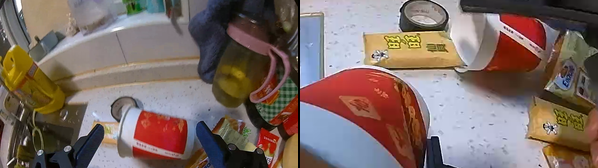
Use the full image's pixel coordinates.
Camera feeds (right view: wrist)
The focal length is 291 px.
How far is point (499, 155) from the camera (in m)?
0.22
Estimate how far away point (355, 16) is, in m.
0.30
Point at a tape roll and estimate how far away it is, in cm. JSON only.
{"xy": [424, 14], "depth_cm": 29.3}
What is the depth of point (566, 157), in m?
0.22
